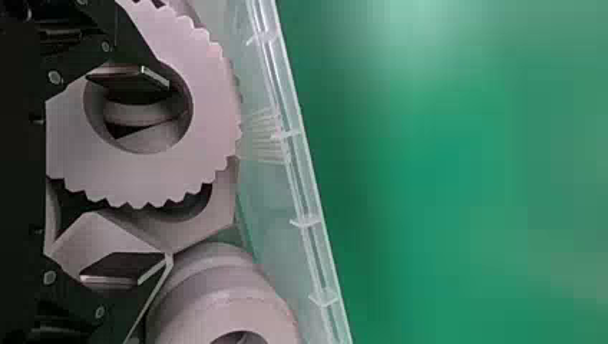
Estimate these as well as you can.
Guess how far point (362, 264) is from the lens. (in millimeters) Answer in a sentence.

The camera depth at point (362, 264) is 365mm.

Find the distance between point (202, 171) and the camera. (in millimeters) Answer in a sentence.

Relative to the camera, point (202, 171) sits at a depth of 154mm.

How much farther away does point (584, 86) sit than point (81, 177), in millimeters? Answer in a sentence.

The camera's distance to point (584, 86) is greater than its distance to point (81, 177) by 397mm.

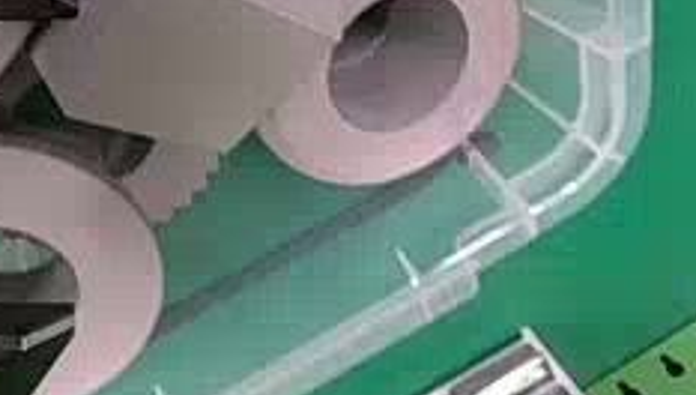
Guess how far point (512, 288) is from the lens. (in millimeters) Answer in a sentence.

The camera depth at point (512, 288) is 494mm.

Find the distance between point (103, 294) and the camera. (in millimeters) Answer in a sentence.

Relative to the camera, point (103, 294) sits at a depth of 203mm.

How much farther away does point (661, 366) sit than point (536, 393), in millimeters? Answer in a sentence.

The camera's distance to point (661, 366) is greater than its distance to point (536, 393) by 139mm.

